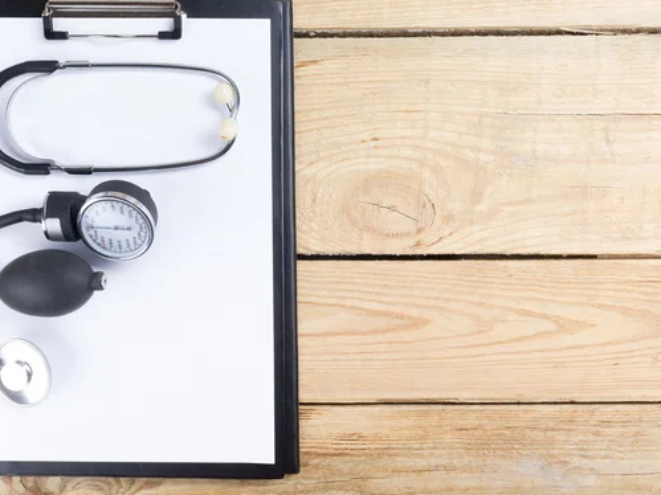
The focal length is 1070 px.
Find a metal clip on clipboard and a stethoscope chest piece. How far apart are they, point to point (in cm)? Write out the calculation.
Metal clip on clipboard: at (113, 9), depth ≈ 70.6 cm
Stethoscope chest piece: at (21, 372), depth ≈ 71.2 cm
Difference across the image ≈ 24.7 cm
Depth difference = 71.2 - 70.6 = 0.6 cm
Distance = √(difference across the image² + depth difference²) = √(24.7² + 0.6²) = 24.7 cm
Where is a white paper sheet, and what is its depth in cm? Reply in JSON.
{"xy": [155, 301], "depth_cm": 72.3}
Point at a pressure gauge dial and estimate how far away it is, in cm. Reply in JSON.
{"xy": [103, 219], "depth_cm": 68.7}
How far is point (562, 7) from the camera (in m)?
0.730
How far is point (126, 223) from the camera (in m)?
0.688
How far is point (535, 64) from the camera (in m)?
0.731
